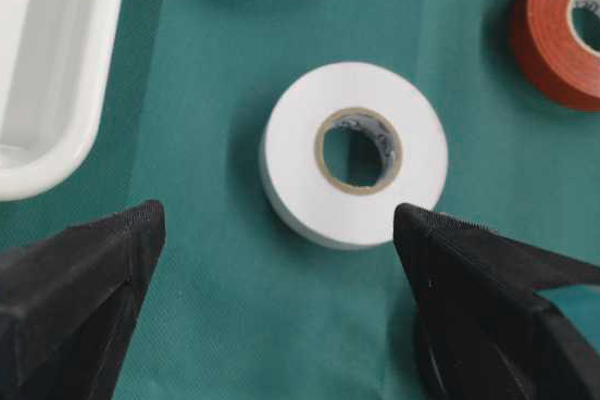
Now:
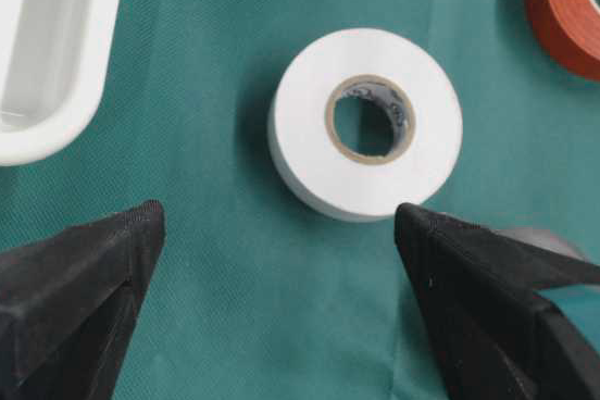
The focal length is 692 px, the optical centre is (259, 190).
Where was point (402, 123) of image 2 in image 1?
[389, 154]
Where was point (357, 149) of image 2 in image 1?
[345, 179]
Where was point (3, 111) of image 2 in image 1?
[2, 145]
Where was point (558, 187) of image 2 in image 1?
[542, 215]
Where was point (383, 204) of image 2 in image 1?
[370, 233]
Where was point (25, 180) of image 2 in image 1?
[23, 211]
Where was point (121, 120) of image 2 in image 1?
[116, 151]
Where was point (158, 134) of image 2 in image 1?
[152, 165]
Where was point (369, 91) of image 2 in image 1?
[357, 123]
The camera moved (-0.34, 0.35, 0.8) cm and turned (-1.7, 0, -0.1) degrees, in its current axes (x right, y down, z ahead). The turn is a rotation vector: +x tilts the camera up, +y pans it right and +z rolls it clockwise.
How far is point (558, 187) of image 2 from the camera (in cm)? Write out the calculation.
Match in image 1: (542, 215)
Lens distortion: small
Corrected for the turn = (542, 215) rotated by (1.7, 0, 0.1) degrees = (542, 195)
Disparity in x = 542 - 558 = -16 px
Pixels from centre = 542 - 259 = 283 px
Depth = (focal length · move right - pixels from centre · move ahead) / disparity = (692 · (-0.34) - 283 · 0.8) / (-16) = (-235.28 - 226.4) / (-16) = -461.68 / (-16) = 28.9 cm
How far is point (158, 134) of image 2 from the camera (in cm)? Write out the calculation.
Match in image 1: (152, 165)
Lens distortion: small
Corrected for the turn = (152, 165) rotated by (1.7, 0, 0.1) degrees = (152, 144)
Disparity in y = 144 - 134 = 10 px
Pixels from centre = 144 - 190 = -46 px
Depth = (focal length · move down - pixels from centre · move ahead) / disparity = (692 · 0.35 - (-46) · 0.8) / 10 = (242.2 - (-36.8)) / 10 = 279 / 10 = 27.9 cm
